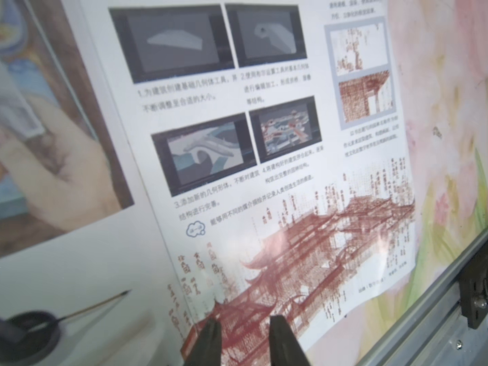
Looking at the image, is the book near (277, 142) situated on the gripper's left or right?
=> Right
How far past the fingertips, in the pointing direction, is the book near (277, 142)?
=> 6.1 centimetres
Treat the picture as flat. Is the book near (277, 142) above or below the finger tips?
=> Above
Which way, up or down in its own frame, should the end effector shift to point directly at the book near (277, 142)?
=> Up
